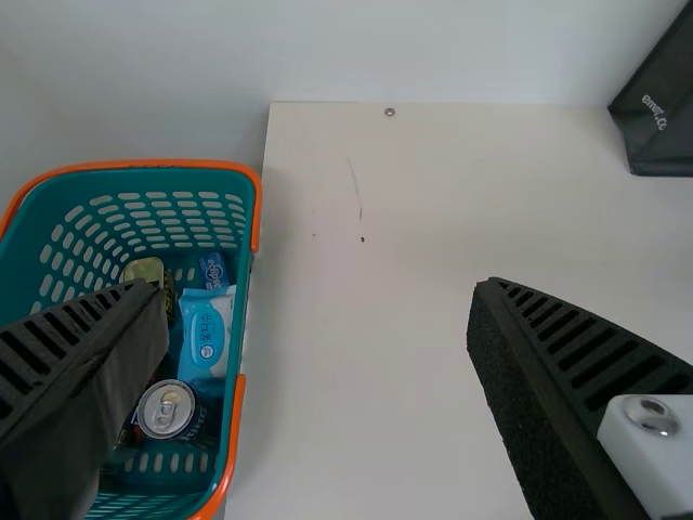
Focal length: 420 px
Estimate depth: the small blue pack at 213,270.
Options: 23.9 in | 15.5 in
23.9 in
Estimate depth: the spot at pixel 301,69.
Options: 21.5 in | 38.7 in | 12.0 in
21.5 in
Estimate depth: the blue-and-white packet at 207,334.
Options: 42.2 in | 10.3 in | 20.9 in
20.9 in
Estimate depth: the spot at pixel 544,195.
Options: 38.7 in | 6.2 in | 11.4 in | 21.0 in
21.0 in
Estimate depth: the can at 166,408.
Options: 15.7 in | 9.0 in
15.7 in
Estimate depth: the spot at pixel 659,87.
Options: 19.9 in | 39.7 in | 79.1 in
19.9 in
